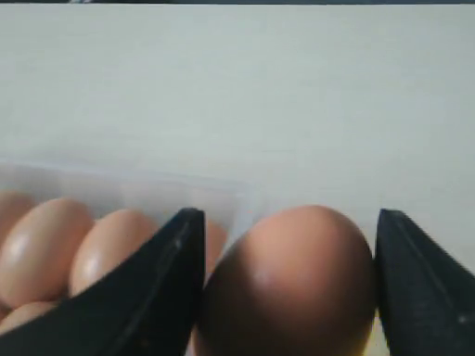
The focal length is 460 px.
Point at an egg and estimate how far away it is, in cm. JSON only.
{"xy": [289, 296], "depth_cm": 9.7}
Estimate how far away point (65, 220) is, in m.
0.238
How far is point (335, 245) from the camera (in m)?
0.106
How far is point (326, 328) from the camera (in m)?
0.096
